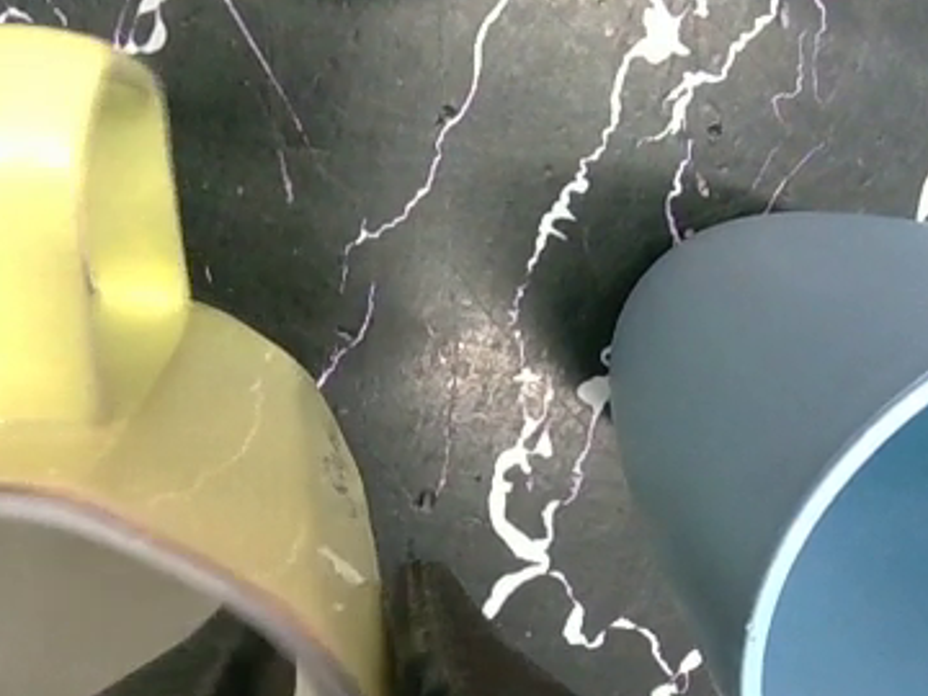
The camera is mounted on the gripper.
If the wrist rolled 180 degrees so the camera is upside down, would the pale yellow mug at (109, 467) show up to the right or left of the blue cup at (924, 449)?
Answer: right
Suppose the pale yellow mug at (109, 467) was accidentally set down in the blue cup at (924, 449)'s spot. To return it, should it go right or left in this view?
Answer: left
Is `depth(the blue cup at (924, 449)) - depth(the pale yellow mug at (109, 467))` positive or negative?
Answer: positive
